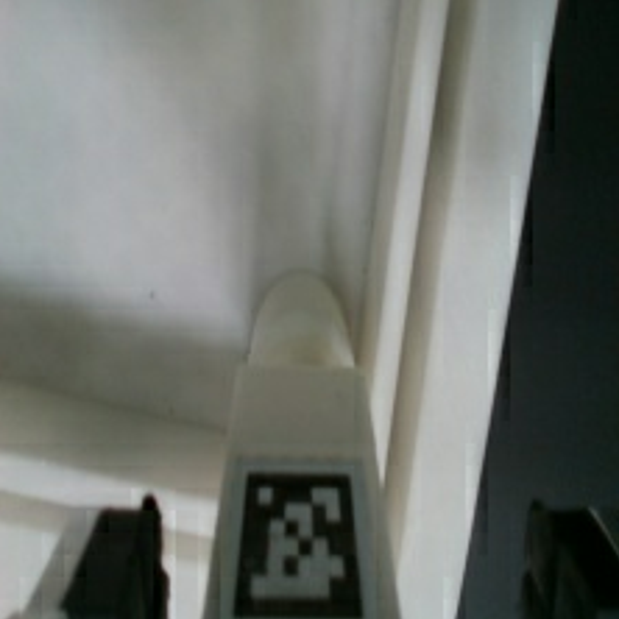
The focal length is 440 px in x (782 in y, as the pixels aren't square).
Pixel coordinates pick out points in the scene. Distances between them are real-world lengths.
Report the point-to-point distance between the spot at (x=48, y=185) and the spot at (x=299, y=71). approx. 8.0 cm
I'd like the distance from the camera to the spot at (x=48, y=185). approx. 13.8 cm
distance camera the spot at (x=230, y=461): approx. 8.8 cm
